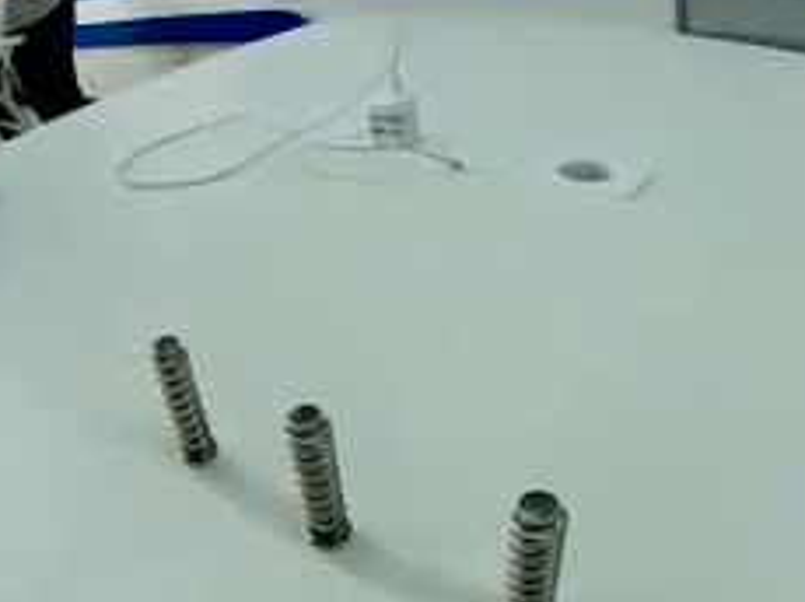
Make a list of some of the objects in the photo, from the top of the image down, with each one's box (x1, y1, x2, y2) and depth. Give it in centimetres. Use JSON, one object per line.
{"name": "metal spring", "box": [154, 336, 217, 466], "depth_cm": 28.0}
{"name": "metal spring", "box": [287, 402, 350, 546], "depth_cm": 23.1}

